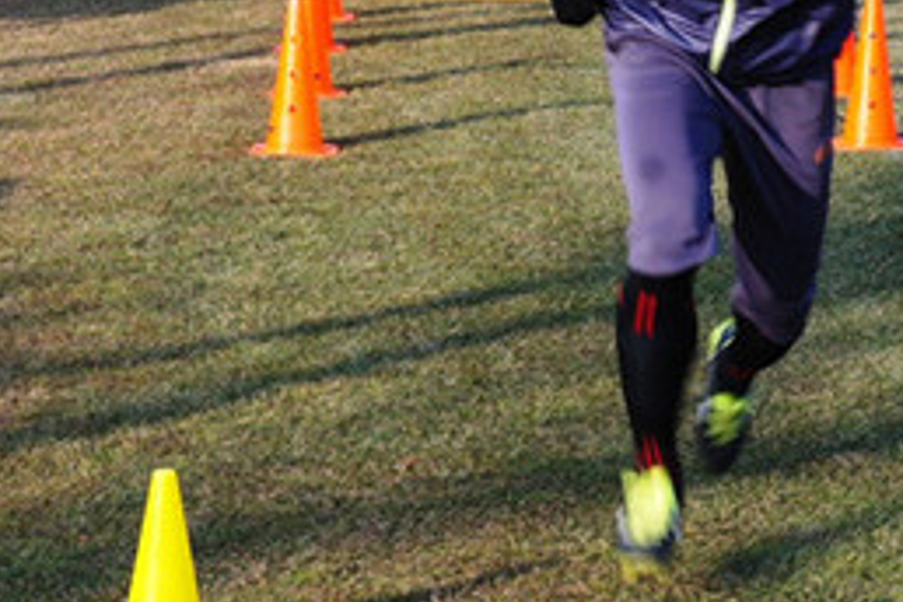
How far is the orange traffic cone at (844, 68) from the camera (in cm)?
988.3
